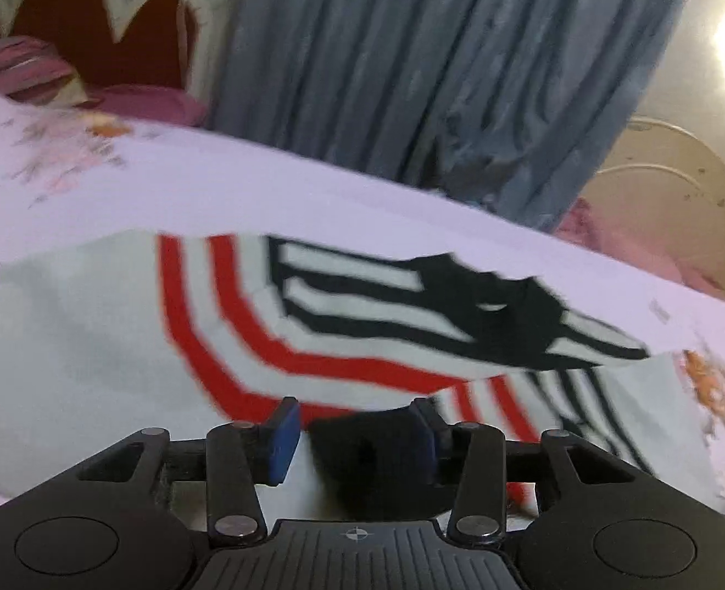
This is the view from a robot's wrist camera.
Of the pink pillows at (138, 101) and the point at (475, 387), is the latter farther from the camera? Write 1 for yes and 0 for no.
0
